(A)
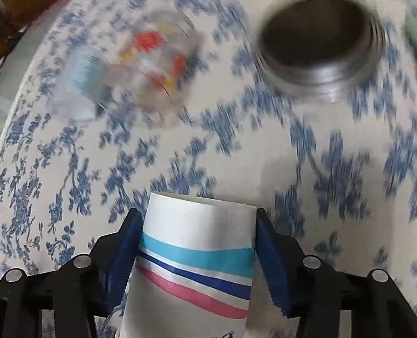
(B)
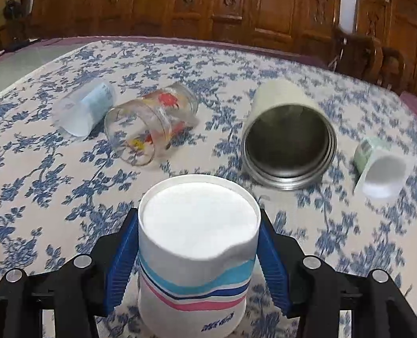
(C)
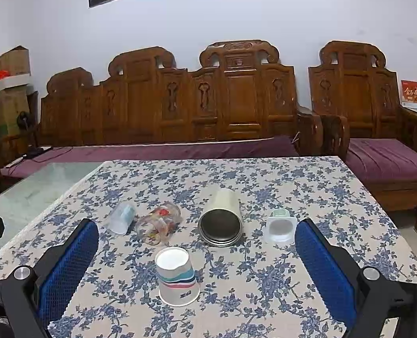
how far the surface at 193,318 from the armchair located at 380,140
About 1.520 meters, straight-line.
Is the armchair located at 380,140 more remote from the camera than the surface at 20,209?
yes
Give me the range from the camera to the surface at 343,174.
I'd estimate 0.733 meters.
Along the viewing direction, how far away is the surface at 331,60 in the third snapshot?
It's about 1.363 meters away.
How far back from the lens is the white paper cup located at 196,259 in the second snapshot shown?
The depth is 0.084 meters.
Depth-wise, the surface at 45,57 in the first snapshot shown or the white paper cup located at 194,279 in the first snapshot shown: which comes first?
The nearer one is the white paper cup located at 194,279 in the first snapshot shown.
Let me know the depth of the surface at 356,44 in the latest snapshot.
I'd say 1.270 meters.
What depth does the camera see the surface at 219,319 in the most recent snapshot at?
The surface at 219,319 in the most recent snapshot sits about 0.327 meters away.
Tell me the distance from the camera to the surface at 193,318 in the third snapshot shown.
Somewhere near 0.331 meters.
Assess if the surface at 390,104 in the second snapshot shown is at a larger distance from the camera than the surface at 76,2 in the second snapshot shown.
no
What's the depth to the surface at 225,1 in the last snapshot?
I'd estimate 1.351 meters.
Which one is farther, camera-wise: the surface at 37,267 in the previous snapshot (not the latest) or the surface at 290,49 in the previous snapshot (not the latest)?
The surface at 290,49 in the previous snapshot (not the latest) is the farther one.
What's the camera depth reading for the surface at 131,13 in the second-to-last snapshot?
The depth is 1.163 meters.
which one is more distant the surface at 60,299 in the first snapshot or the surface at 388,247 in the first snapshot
The surface at 388,247 in the first snapshot.
